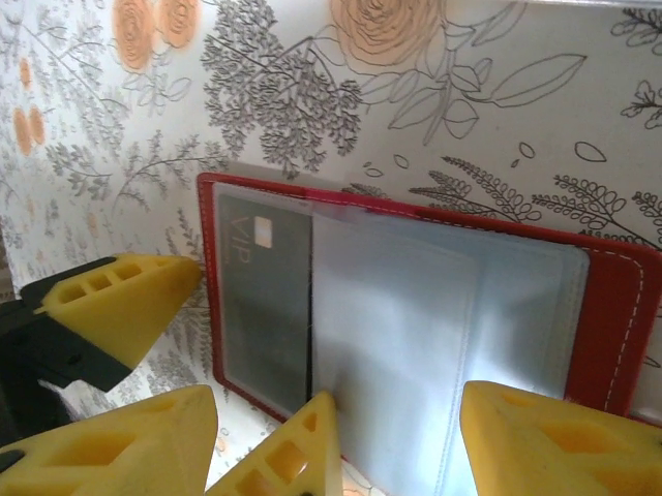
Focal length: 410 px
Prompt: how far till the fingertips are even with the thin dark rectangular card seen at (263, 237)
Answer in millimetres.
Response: Roughly 69 millimeters.

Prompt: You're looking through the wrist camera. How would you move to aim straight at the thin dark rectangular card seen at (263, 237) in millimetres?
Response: Slide 27 millimeters left and 11 millimeters up.

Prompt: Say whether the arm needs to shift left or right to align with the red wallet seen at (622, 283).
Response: For the red wallet seen at (622, 283), it's right.

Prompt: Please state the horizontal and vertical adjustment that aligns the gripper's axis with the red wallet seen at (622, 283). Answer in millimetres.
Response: You'd move 62 millimeters right and 28 millimeters up.

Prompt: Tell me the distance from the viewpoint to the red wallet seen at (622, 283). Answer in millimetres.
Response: 87 millimeters from the camera.

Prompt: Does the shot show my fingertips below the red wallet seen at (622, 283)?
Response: Yes.

